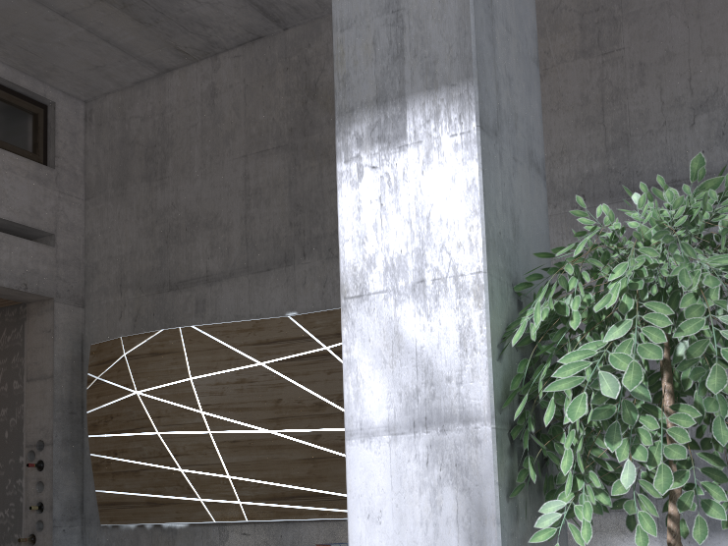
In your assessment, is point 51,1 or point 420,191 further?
point 51,1

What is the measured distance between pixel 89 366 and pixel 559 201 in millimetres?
4076

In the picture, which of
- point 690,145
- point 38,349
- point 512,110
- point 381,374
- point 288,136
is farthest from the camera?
point 38,349

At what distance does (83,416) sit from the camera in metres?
7.44

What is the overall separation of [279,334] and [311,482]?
1145 mm

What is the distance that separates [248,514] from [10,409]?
8.44ft

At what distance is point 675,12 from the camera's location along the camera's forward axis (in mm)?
5513

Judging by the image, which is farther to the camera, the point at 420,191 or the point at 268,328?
the point at 268,328

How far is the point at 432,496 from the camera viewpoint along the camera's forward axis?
198 cm

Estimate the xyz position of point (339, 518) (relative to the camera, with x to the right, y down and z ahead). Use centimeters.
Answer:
(-18, 172, 591)

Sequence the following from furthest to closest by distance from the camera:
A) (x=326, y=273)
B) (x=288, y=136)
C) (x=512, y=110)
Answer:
(x=288, y=136) → (x=326, y=273) → (x=512, y=110)

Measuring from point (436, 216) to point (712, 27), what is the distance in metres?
3.99

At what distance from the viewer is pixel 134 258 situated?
7498 millimetres

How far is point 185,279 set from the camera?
715 centimetres

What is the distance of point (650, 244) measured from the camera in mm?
1933

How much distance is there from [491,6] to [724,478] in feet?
4.38

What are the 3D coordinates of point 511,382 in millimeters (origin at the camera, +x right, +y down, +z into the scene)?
(343, 254, 1982)

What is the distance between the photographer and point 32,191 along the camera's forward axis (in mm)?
7476

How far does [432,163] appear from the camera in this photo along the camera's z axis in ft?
7.12

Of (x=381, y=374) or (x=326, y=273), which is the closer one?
(x=381, y=374)

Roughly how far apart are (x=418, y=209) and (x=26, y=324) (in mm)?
6230

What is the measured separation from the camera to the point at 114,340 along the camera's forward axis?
23.2 ft

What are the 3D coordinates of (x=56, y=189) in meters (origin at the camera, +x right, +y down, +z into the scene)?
(-2.65, -0.70, 7.70)
